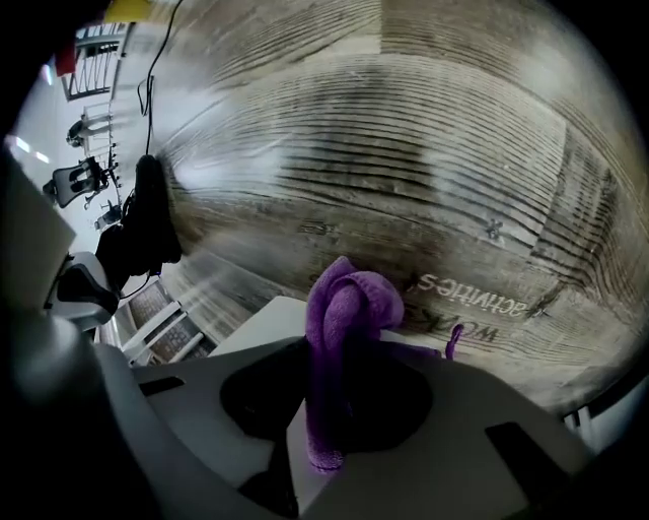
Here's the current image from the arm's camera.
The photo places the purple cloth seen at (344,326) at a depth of 9 centimeters.
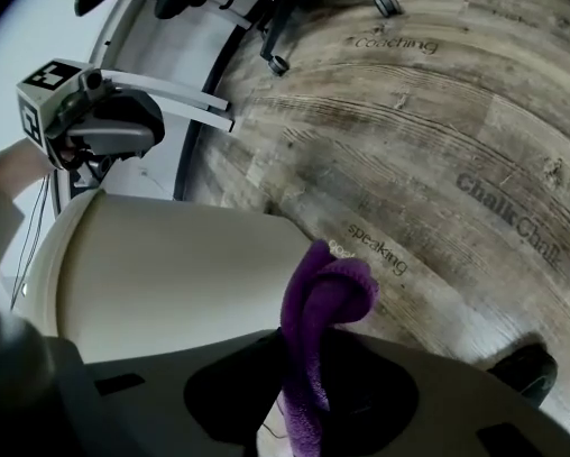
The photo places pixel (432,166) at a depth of 19 centimeters.
